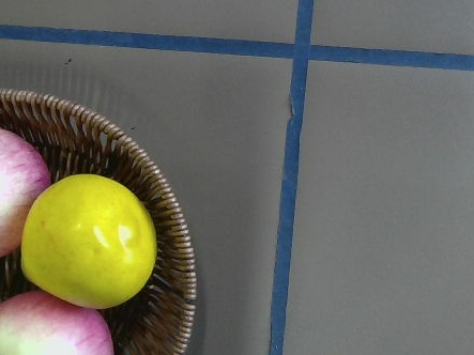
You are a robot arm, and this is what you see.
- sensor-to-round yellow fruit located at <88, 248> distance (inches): 9.9
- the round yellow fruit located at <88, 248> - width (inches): 2.8
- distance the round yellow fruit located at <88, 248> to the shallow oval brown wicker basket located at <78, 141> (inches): 3.3
